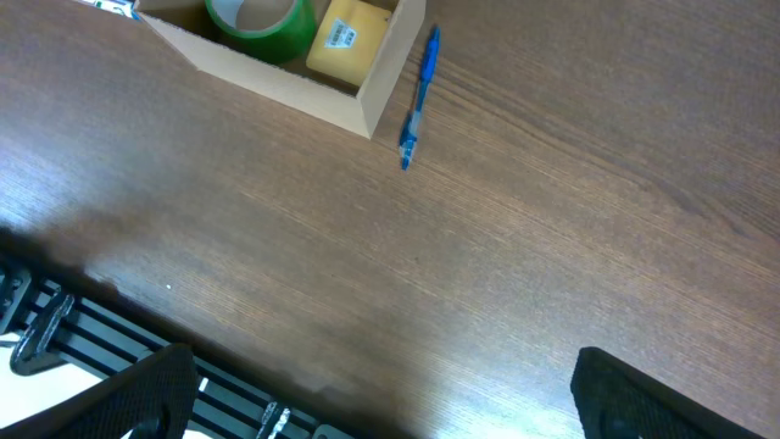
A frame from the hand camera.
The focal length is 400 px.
**Question:** From the wrist camera's view, if the gripper slides right, is it moving toward or away from the green tape roll?
**Answer:** away from

**Question:** From the camera's perspective, should a hand pushing the green tape roll sideways toward the gripper start on its right or left side?
**Answer:** left

